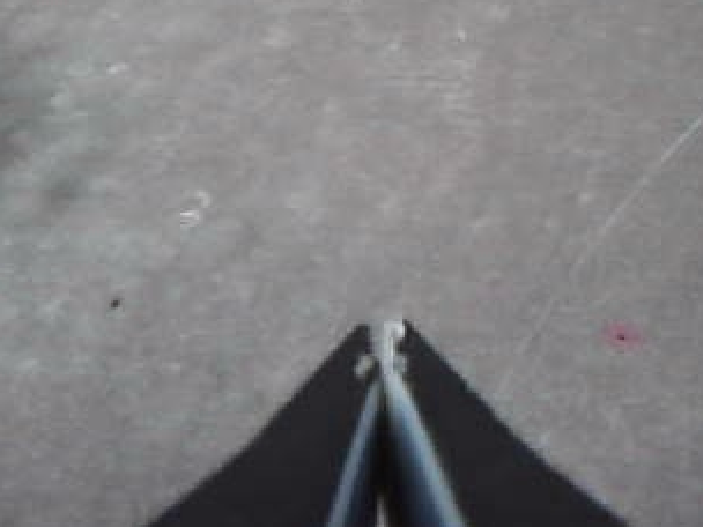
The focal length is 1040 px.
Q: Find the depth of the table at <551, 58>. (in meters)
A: 0.432 meters
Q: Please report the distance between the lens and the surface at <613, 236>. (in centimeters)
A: 33.6 centimeters
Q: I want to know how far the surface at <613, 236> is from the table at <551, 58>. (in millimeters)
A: 123 millimeters
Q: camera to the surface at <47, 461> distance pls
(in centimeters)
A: 29.3 centimeters
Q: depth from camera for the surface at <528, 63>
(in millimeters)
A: 430 millimeters
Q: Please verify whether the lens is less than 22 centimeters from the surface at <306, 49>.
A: no
